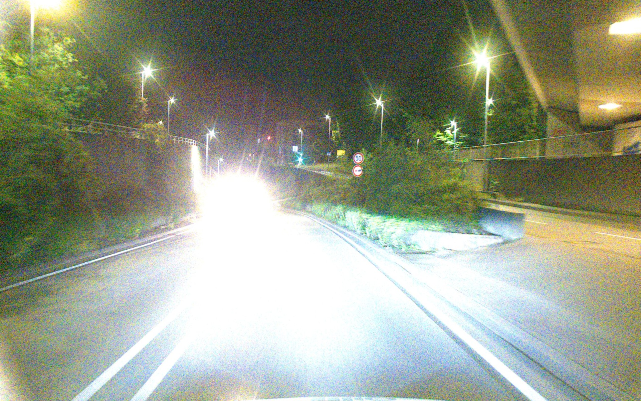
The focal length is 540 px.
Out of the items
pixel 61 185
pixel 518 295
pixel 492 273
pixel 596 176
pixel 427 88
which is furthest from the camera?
pixel 427 88

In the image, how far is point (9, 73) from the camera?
29.7 metres

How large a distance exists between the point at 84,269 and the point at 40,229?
126cm

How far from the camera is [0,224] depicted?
10054 mm

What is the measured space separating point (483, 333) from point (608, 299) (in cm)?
179

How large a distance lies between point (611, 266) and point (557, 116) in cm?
2821

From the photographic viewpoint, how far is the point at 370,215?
20841 millimetres

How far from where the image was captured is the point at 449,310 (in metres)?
7.39

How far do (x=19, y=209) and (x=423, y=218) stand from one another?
9712 millimetres

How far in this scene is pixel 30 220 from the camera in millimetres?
11129

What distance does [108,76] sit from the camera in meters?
45.6

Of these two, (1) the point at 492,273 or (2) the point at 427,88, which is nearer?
(1) the point at 492,273

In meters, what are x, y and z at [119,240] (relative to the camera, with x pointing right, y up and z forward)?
(-6.37, -1.26, 16.63)

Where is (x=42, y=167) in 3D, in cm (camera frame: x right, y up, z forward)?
(-689, 69, 1314)

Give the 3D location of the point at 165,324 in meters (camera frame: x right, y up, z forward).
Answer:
(-1.94, -1.47, 6.52)

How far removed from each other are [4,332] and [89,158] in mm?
11193

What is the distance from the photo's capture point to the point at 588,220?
19.6m

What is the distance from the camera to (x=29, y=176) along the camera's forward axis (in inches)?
470

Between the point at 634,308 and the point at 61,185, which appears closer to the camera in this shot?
the point at 634,308

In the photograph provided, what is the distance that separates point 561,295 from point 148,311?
5.53 metres

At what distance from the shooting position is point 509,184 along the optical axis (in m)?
30.9

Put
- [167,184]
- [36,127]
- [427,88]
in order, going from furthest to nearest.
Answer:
[427,88] > [167,184] > [36,127]

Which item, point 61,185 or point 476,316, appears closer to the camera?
point 476,316
